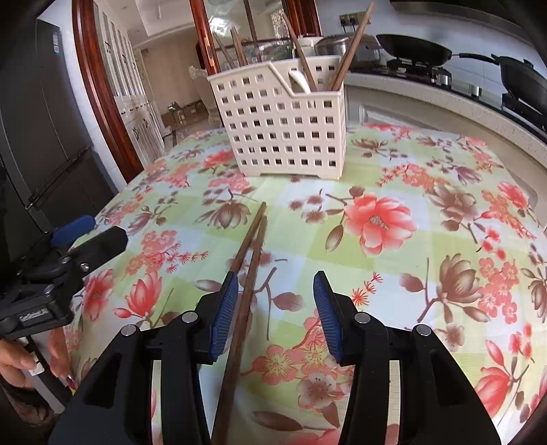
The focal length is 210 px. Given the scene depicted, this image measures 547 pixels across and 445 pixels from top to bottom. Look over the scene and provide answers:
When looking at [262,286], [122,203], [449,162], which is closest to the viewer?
[262,286]

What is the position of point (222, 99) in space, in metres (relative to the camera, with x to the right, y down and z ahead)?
(-0.063, -0.151, 0.213)

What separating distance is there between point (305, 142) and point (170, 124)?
18.148 feet

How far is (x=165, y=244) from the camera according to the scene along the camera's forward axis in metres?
0.223

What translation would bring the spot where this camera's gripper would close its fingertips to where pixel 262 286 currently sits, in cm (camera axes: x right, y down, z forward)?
(-1.1, 1.2, 3.4)

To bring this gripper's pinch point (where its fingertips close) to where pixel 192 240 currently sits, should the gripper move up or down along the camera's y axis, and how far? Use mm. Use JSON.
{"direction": "up", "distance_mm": 21}

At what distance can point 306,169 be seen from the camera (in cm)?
25.2

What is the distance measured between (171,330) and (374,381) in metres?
0.073

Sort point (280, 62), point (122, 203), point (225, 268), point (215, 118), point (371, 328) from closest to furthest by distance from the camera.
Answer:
point (371, 328) < point (225, 268) < point (280, 62) < point (122, 203) < point (215, 118)

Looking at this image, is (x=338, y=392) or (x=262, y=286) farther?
(x=262, y=286)

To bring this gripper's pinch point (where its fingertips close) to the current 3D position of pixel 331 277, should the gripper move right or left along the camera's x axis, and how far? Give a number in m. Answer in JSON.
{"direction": "right", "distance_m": 0.042}

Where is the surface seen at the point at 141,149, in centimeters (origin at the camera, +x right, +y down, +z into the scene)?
(-123.5, -70.7, 156.9)

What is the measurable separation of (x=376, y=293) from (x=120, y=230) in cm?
18.8

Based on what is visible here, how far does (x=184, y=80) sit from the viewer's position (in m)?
4.272

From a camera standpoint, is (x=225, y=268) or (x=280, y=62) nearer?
(x=225, y=268)

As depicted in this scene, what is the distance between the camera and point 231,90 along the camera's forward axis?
0.663 feet

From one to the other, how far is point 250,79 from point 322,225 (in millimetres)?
172

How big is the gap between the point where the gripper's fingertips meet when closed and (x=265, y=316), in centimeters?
3.5

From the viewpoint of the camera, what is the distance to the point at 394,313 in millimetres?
124

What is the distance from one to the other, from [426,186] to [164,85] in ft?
19.813

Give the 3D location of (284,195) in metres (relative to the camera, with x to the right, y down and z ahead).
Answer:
(0.011, -0.036, 0.245)

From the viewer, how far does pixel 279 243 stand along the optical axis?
19.3 centimetres

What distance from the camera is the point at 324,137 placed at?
0.213m

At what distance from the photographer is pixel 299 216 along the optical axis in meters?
0.214

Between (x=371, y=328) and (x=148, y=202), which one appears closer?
(x=371, y=328)

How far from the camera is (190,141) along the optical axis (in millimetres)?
505

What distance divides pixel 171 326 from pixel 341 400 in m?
0.108
